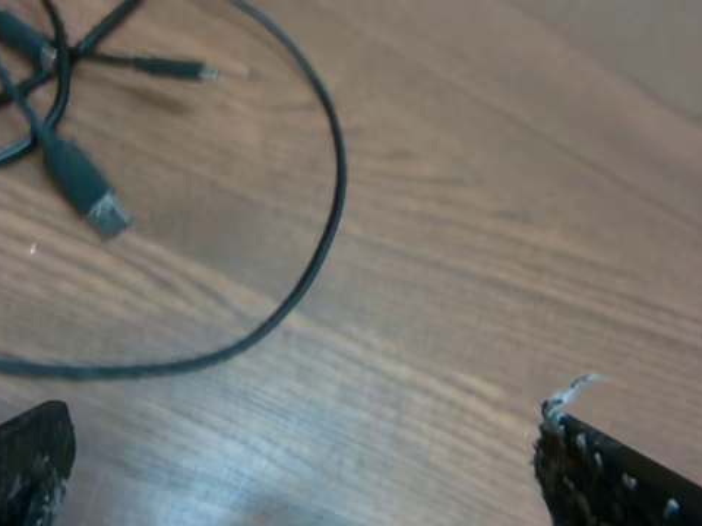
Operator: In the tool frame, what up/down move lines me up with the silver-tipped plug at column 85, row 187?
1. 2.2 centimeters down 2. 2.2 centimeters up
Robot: 2
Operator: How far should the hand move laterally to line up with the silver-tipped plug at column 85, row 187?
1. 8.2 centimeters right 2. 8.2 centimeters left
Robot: 2
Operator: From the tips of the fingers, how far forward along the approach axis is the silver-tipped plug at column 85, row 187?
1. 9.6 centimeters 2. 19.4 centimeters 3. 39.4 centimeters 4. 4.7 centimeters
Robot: 1
